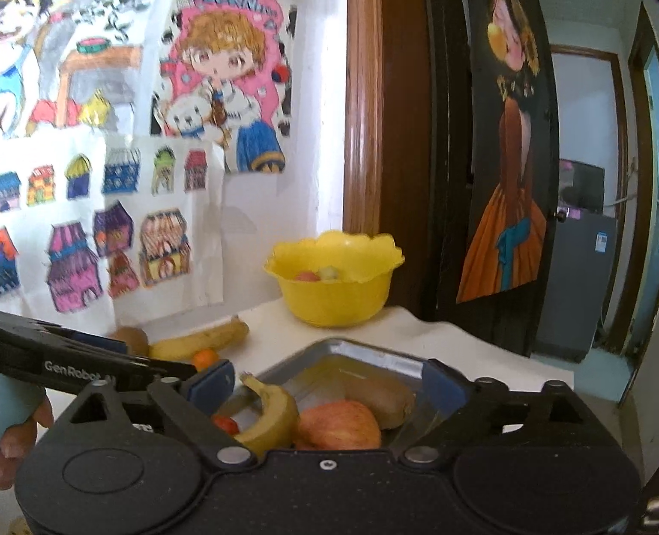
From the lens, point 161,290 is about 16 in away.
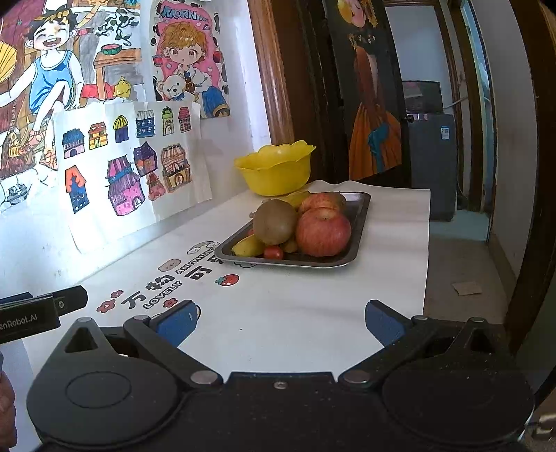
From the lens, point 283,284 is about 12 in away.
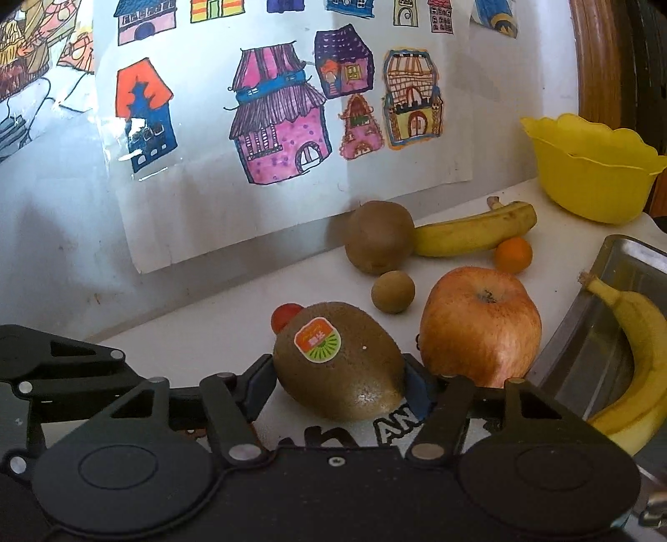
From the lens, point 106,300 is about 8 in away.
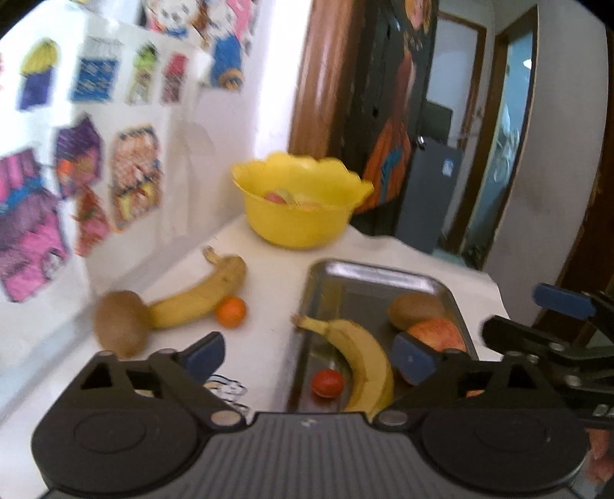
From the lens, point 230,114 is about 16 in away.
